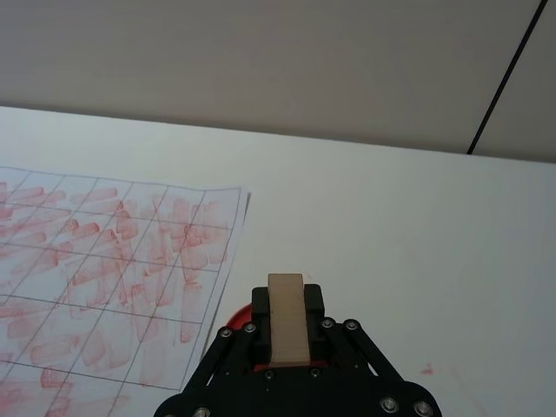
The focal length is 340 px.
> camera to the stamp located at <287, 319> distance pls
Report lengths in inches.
5.9
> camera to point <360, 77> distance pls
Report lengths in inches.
12.3
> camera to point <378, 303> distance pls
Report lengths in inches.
9.3
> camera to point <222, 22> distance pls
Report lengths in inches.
11.6
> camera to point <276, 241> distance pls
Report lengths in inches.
10.4
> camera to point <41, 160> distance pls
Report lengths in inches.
12.1
